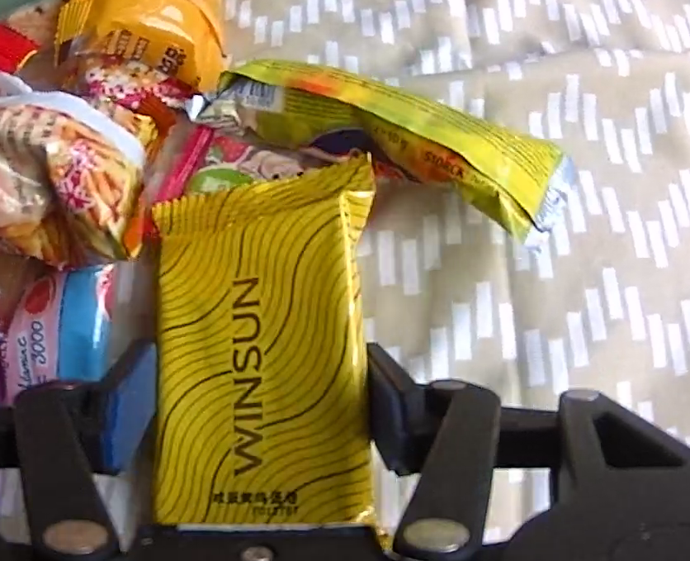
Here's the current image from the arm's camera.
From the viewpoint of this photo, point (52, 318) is 7 in away.
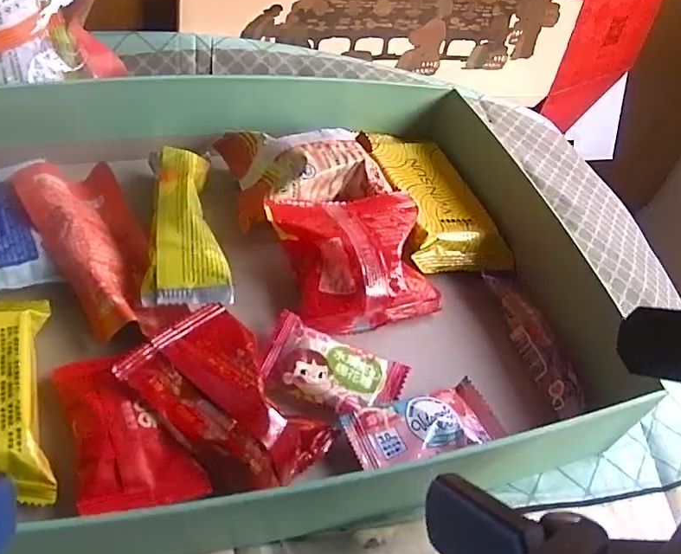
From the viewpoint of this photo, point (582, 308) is 13 in away.
